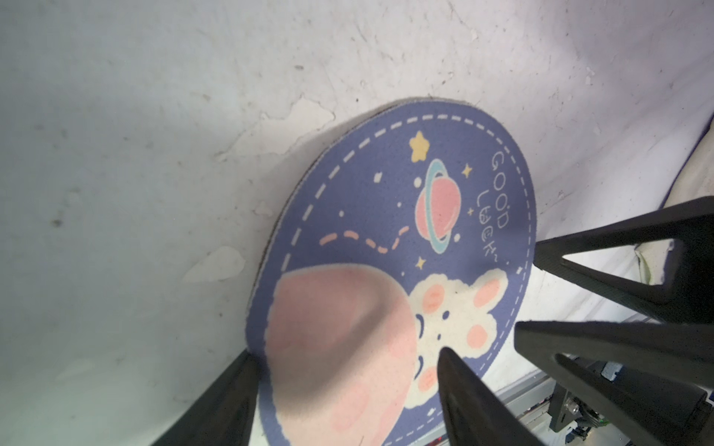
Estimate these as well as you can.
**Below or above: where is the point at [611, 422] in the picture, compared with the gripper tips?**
The point at [611, 422] appears below the gripper tips in the picture.

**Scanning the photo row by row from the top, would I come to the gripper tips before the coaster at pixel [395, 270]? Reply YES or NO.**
NO.

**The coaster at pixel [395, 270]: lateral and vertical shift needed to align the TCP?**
19 millimeters to the right and 17 millimeters up, roughly.

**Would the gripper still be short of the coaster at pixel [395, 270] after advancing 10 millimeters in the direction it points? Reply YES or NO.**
YES

